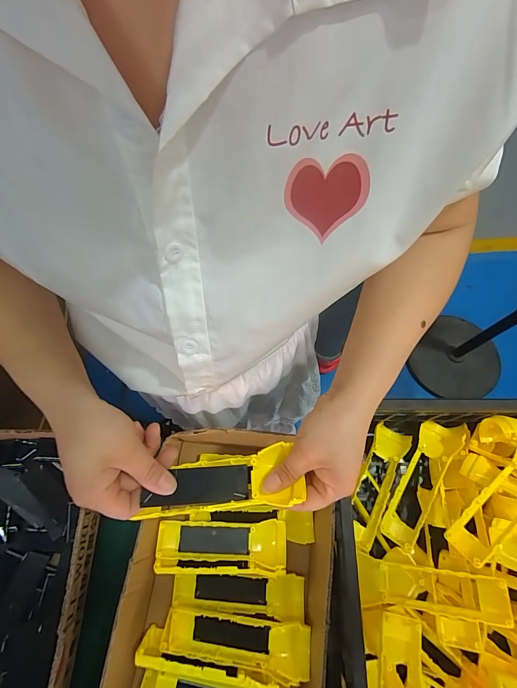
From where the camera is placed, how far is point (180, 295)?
0.728 ft

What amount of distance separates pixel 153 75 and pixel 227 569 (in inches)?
18.73

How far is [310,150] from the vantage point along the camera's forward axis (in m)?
0.174

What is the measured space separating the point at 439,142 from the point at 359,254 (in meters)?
0.070

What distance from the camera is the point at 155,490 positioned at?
0.900ft

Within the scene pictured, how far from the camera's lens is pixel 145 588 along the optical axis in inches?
16.04

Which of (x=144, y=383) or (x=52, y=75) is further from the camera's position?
(x=144, y=383)

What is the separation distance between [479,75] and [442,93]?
0.018 m

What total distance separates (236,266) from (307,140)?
0.268 feet

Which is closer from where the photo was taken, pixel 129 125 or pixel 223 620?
pixel 129 125

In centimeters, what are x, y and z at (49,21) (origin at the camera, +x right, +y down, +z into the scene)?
(-7.9, -12.3, 12.2)

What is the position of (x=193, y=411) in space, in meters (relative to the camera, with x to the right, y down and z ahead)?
(-0.088, 0.091, 0.438)

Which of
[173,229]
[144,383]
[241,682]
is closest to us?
[173,229]

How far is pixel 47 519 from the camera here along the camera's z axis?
438 mm

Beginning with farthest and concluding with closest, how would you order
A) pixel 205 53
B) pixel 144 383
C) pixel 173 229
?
pixel 144 383 → pixel 173 229 → pixel 205 53

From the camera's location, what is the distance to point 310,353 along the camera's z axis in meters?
0.486

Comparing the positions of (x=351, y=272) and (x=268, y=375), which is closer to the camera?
(x=351, y=272)

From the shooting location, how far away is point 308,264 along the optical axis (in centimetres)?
21.4

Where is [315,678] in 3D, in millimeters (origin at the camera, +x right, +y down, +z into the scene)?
(62, 363, 350)

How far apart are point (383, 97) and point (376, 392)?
205 millimetres

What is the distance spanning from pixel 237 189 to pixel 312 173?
43mm

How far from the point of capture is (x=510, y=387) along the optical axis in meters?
1.401

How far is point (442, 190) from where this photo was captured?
18.7 cm
